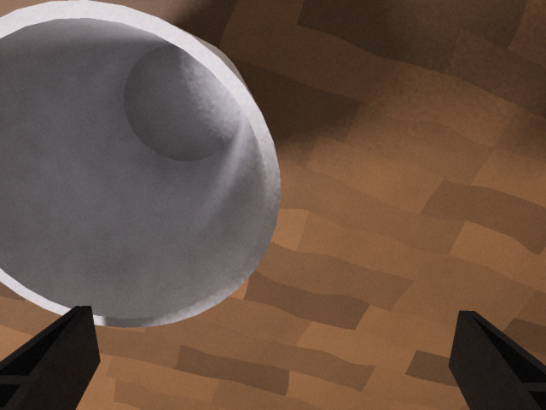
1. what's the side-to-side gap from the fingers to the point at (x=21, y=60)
2.3 in left.
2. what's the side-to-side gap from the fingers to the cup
2.2 in left.
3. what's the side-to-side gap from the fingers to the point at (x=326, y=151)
0.9 in right.
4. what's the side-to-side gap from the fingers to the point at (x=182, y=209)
1.3 in left.
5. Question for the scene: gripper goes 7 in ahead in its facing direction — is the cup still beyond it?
No.
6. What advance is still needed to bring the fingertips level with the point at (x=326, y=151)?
About 3.9 in.
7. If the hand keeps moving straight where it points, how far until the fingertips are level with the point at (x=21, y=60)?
About 0.7 in.
